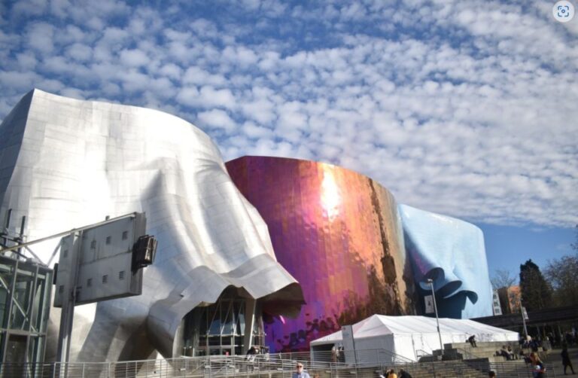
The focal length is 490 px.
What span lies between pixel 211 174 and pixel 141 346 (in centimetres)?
1075

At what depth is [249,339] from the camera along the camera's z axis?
2673cm

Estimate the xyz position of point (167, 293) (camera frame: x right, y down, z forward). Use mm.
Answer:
(-5593, 4797, 22750)

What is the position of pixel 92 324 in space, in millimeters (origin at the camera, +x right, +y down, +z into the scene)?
(-8619, 5972, 21734)

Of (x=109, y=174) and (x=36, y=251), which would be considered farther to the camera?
(x=109, y=174)

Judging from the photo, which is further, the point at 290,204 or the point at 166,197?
the point at 290,204

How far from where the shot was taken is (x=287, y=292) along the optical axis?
27391 millimetres

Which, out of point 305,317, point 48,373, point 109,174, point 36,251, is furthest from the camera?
point 305,317

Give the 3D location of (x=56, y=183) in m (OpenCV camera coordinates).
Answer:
(-11.60, -0.28, 24.70)

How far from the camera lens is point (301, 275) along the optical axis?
122ft

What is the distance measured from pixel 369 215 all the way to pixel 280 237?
9125 millimetres

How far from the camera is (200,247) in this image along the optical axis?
1008 inches

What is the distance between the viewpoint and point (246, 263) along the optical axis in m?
25.8

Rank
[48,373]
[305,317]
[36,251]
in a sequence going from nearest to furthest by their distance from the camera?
[48,373] < [36,251] < [305,317]

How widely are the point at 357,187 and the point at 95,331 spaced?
86.6 ft

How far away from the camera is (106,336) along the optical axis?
71.2ft

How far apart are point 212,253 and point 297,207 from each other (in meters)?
13.6

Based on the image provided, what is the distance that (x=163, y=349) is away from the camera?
2191 cm

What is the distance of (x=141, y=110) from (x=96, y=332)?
1354 centimetres

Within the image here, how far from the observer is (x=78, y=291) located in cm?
1549

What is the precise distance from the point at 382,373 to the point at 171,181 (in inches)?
586

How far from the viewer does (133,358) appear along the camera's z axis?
22.9 m

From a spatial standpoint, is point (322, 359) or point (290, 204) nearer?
point (322, 359)
